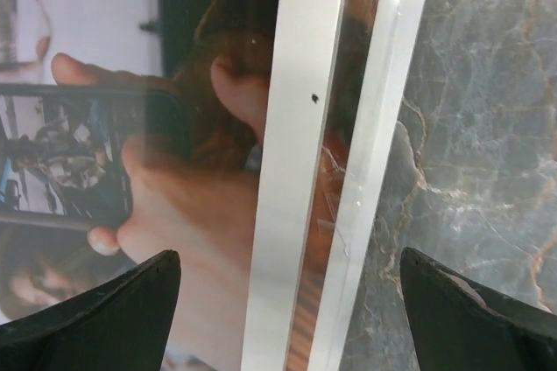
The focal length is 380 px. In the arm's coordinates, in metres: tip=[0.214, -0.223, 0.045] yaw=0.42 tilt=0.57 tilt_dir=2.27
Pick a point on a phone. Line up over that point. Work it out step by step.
Phone: pixel (29, 139)
Where the gripper would land: (294, 246)
Gap right in the picture ≈ -0.132 m
Gap up in the picture ≈ 0.040 m
Picture right, in the arm's axes = (cos(yaw), sin(yaw)) = (cos(0.42), sin(0.42)) = (0.913, 0.408)
Picture up, in the arm's axes = (-sin(yaw), cos(yaw)) = (-0.408, 0.913)
Move = gap right × picture right + gap up × picture up = -0.132 × (0.913, 0.408) + 0.040 × (-0.408, 0.913) = (-0.137, -0.017) m
Target = tip + move = (0.214, -0.223) + (-0.137, -0.017) = (0.077, -0.240) m
Length of the move = √((-0.137)² + (-0.017)²) = 0.138 m
Lined up to begin with (within 0.02 m)? 0.138 ≥ 0.02, so no
